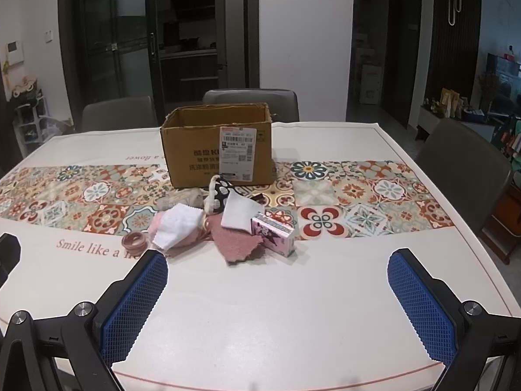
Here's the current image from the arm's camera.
[request] Give the pixel coordinates of the open cardboard box.
[reply] 216,150
[request] Give the pixel coordinates of a pink printed packet.
[reply] 274,232
